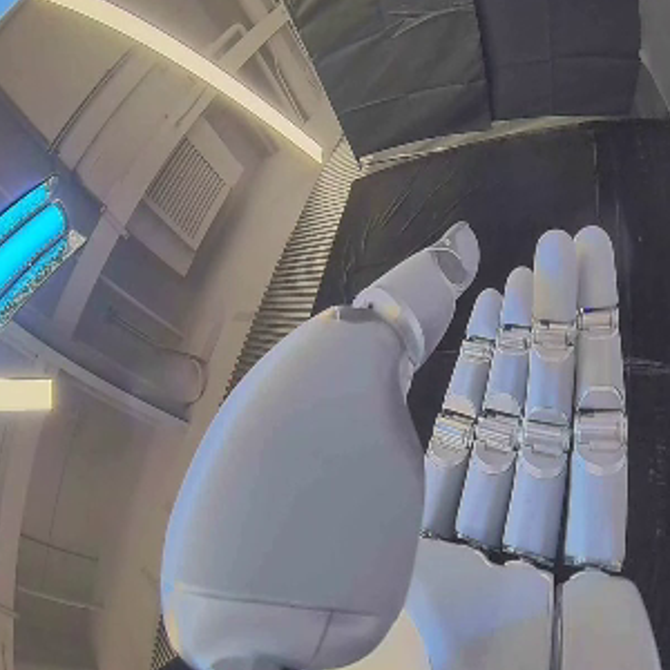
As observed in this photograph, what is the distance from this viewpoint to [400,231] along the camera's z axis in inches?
43.28

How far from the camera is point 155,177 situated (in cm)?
162.9

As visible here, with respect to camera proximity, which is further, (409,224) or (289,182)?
(289,182)

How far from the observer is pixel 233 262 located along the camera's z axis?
6.528ft

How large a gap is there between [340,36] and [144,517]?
7.459 feet

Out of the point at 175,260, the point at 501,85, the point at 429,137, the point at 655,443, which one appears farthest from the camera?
the point at 175,260

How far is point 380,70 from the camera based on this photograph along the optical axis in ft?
3.455

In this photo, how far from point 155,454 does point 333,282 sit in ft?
4.773

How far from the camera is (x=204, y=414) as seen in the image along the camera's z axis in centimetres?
182.4

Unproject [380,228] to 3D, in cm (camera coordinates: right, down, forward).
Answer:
(17.4, -33.9, 116.8)

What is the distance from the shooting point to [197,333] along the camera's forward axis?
1.888 metres

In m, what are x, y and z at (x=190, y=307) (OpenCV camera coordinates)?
(-0.938, -0.152, 1.883)

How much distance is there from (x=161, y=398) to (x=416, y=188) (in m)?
1.732

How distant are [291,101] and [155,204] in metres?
1.278

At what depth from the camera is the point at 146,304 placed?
1727 millimetres

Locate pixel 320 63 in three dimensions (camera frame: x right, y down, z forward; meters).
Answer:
(-0.099, -0.919, 1.117)

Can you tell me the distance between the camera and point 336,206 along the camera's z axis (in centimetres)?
141.7

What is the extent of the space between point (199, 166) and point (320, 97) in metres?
1.073

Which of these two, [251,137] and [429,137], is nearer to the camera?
[429,137]

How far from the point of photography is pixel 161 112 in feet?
5.036

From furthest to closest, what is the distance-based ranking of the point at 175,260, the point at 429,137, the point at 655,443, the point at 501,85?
the point at 175,260 → the point at 429,137 → the point at 501,85 → the point at 655,443

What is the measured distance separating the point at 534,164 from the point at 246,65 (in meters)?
2.185

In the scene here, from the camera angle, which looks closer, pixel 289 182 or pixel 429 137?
pixel 429 137
